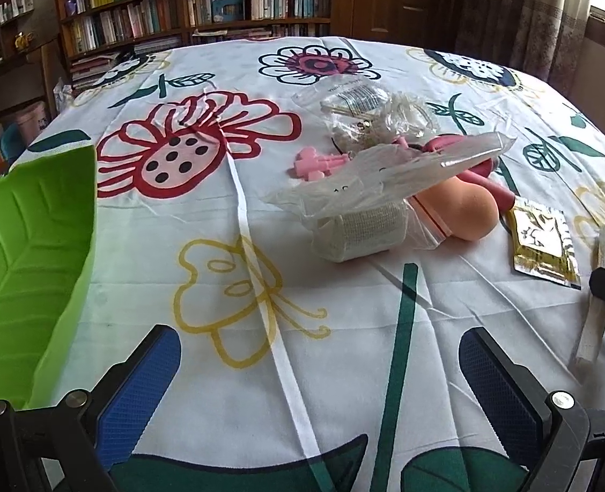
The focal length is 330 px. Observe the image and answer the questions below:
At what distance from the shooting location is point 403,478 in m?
0.104

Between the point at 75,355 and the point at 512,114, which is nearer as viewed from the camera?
the point at 75,355

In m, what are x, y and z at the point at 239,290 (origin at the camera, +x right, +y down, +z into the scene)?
(-0.032, 0.023, 0.164)

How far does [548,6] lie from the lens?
85.2 centimetres

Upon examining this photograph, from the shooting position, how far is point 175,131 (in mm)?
262

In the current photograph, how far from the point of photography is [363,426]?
12.2cm

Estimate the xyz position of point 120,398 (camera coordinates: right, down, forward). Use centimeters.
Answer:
(-4.8, 4.0, 7.1)

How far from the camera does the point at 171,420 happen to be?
11.9cm

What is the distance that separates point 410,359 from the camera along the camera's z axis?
0.461 ft

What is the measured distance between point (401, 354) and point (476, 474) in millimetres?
68

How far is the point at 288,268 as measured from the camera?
6.85 inches

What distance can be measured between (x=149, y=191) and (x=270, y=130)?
0.359ft

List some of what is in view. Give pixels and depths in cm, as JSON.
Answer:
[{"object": "bagged bandage roll", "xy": [361, 235], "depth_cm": 15.5}]

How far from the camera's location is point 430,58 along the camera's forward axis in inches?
16.03

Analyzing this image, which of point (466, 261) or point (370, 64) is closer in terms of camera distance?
point (466, 261)

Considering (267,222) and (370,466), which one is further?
(267,222)

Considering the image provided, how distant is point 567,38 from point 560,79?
20.9 centimetres

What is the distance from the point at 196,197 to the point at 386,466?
0.188m
